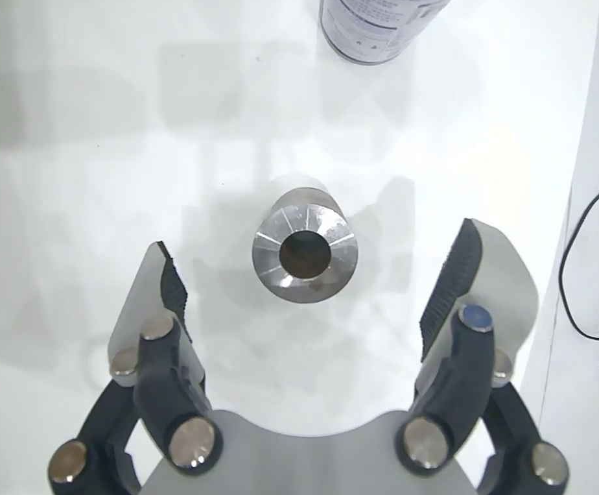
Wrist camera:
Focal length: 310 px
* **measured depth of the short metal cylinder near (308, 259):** 11cm
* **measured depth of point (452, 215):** 15cm
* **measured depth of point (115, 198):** 16cm
